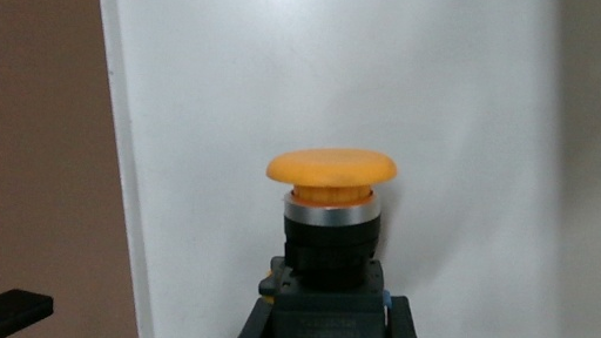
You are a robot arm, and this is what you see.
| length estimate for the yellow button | 44 mm. |
